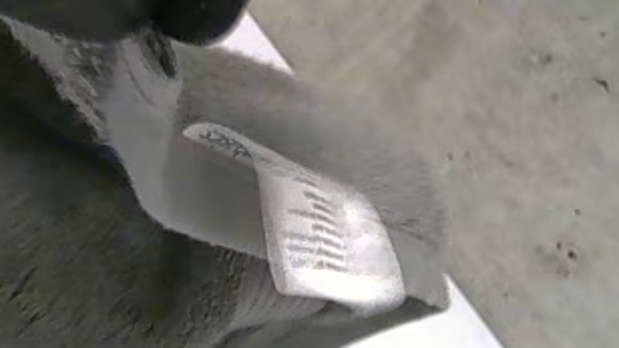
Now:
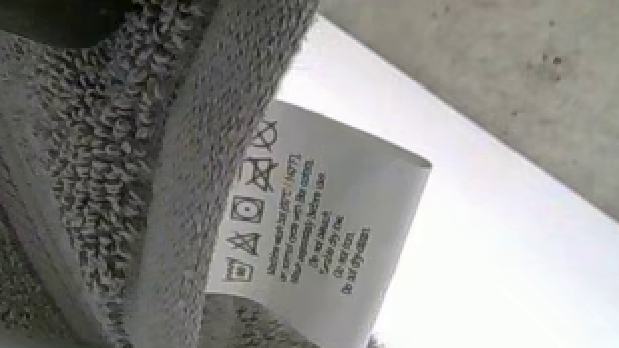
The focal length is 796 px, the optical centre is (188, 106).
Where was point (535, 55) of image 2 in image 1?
[549, 240]
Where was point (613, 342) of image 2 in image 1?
out of view
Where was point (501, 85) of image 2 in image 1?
[501, 259]
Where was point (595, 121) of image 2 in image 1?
[594, 336]
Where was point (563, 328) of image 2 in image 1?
out of view
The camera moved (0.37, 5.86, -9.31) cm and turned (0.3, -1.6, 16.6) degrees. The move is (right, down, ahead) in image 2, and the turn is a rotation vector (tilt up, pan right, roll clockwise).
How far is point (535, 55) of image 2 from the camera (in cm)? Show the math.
Match in image 1: (549, 240)
Lens distortion: small
Corrected for the turn = (549, 240) rotated by (-0.3, 1.6, -16.6) degrees = (600, 133)
Parallax in y = 133 - 55 = 78 px
Pixels from centre = 133 - 106 = 27 px
Depth = (focal length * move down - pixels from centre * move ahead) / parallax = (796 * 5.86 - 27 * (-9.31)) / 78 = (4664.56 - (-251.37)) / 78 = 4915.93 / 78 = 63.0 cm
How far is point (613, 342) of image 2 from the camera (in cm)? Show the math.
Match in image 1: out of view, so can't triangulate
Depth by eye: about 44.5 cm
